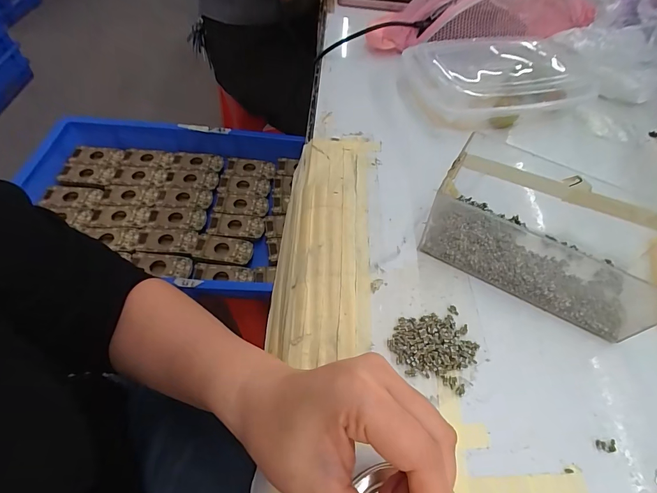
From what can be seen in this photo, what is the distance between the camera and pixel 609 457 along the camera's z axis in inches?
8.54

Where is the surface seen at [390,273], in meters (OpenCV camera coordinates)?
(0.054, 0.023, 0.301)

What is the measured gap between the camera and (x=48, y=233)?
0.767 feet

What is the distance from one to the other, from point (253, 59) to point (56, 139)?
431 mm

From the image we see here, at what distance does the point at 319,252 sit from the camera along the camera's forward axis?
0.303m

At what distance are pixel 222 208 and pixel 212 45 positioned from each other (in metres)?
0.407

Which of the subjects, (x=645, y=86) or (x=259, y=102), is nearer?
(x=645, y=86)

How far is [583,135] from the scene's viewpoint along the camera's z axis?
430 mm

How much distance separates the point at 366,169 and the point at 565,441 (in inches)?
11.22

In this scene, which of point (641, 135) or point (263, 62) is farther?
point (263, 62)

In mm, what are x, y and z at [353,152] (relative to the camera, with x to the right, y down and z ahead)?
(27, -101, 390)

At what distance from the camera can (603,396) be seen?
24.2 cm

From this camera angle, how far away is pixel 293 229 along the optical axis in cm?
32.5

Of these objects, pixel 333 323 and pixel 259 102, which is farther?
pixel 259 102

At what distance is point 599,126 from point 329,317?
1.377 ft

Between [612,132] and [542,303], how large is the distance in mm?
299

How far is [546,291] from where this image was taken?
0.270 metres

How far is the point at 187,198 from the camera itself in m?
0.704

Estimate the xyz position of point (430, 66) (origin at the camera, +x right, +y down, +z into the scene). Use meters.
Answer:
(0.127, -0.221, 0.445)

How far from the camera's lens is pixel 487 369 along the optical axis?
0.252m

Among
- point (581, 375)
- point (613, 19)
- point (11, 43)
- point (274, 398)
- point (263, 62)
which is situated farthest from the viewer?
point (11, 43)

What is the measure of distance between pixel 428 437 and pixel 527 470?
124 mm

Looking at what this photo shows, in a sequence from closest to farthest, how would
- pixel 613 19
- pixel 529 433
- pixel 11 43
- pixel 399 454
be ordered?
pixel 399 454 < pixel 529 433 < pixel 613 19 < pixel 11 43
